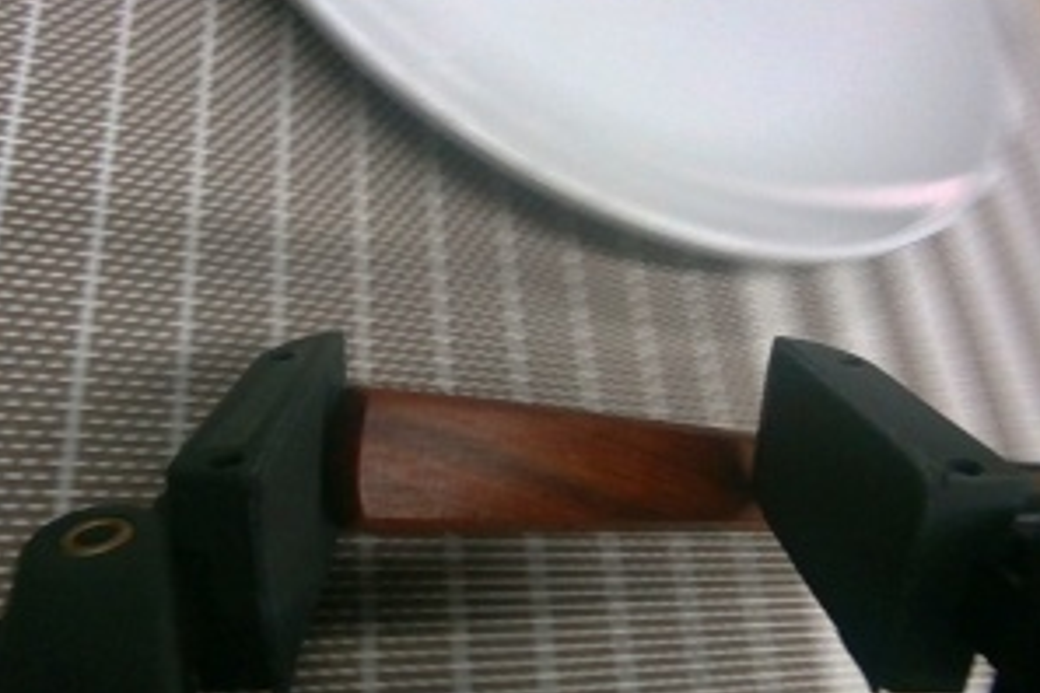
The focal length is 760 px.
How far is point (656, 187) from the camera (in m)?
0.135
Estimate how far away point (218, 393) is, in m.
0.105
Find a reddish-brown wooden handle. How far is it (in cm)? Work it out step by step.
Position in the image: (463, 463)
Opposite edges: (549, 411), (549, 530)
Apparent size = 530 − 411 = 119 px
Actual size ≈ 1.4 cm
Depth = focal length × actual size ÷ apparent size = 760 × 1.4 ÷ 119 = 8.9 cm
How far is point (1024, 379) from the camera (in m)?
0.172
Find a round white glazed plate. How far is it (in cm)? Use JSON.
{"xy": [740, 96], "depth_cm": 16.9}
